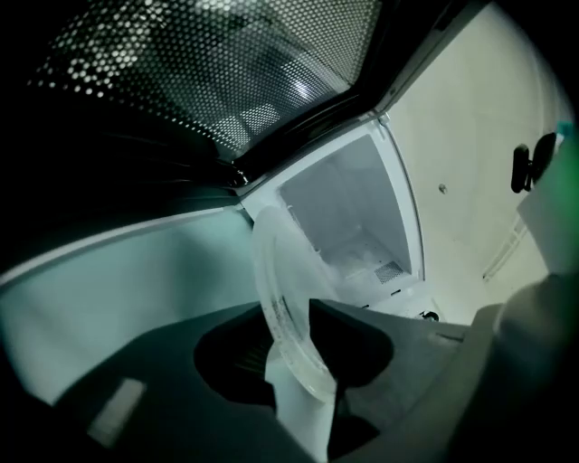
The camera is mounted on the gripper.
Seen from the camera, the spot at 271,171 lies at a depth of 5.5 in.
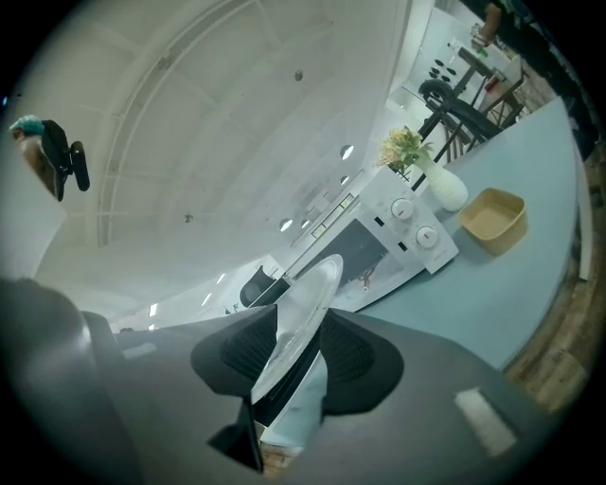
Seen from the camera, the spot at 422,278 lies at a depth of 10.6 in.
